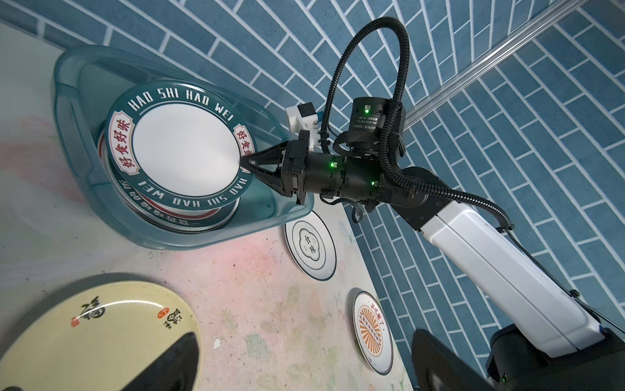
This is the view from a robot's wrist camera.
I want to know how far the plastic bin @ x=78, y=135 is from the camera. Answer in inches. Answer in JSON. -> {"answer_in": 7.8}
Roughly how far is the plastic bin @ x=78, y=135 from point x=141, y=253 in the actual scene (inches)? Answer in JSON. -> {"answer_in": 5.3}
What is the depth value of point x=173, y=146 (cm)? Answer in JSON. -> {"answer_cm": 28.6}
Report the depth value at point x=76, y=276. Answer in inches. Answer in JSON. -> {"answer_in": 8.6}
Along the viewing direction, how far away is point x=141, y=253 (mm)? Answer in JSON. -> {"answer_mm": 270}
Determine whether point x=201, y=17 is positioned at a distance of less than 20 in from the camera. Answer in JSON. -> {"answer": true}
